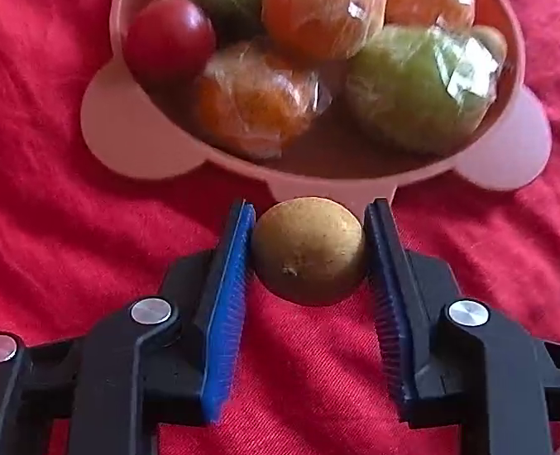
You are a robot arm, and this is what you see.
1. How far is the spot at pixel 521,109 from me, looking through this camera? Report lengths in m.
0.163 m.
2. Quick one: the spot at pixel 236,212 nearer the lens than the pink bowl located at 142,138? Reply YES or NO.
YES
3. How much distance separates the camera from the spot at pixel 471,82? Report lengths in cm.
Roughly 14.6 cm from the viewpoint.
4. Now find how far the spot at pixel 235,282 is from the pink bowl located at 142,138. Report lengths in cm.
Around 6.8 cm.
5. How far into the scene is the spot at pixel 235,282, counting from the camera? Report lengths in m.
It's roughly 0.102 m from the lens.
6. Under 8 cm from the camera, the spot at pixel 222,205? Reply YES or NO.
NO
